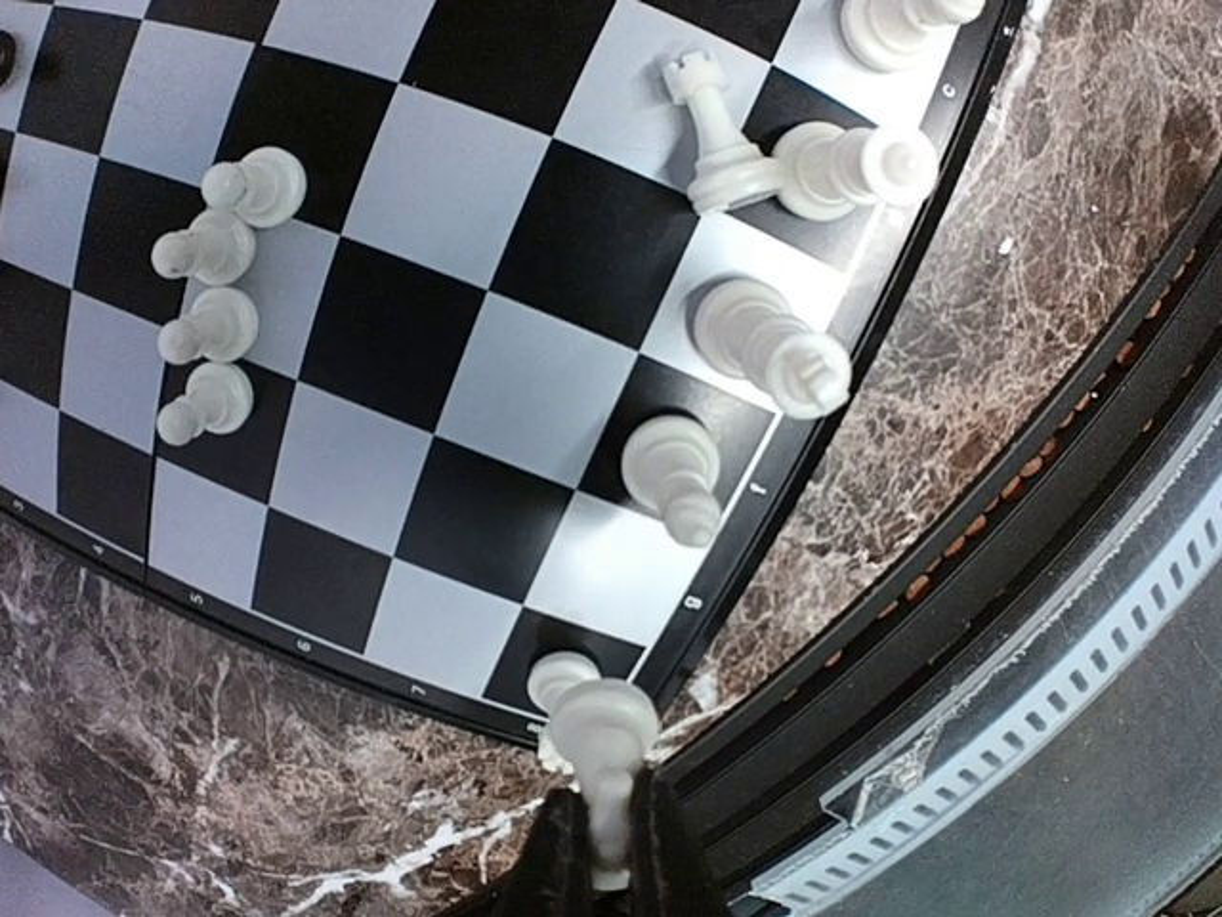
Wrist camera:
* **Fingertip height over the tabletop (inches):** 3
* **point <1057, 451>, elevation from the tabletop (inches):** 0
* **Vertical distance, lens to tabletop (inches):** 6
